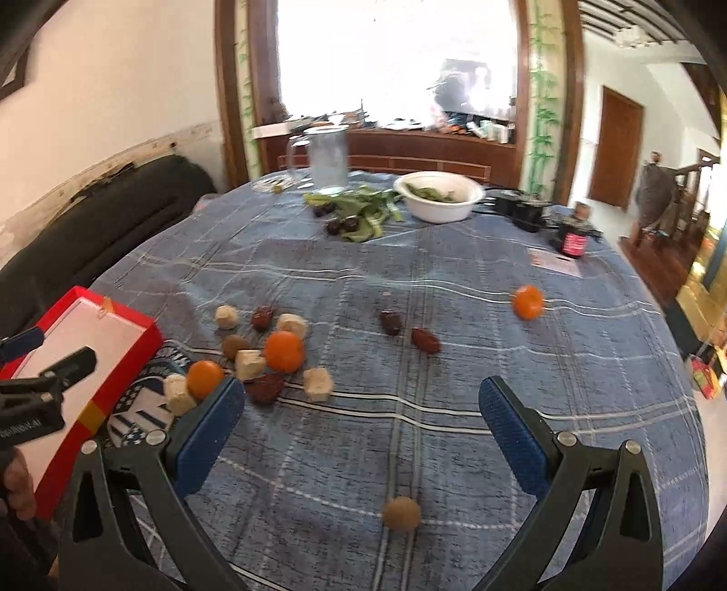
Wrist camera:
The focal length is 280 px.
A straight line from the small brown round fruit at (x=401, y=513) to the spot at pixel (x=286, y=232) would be 40.0 cm long.
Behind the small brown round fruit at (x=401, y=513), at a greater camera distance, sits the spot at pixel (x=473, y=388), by 8.0 cm.
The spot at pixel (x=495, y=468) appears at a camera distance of 14.5 cm.
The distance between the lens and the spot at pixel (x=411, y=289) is 29.1 cm.
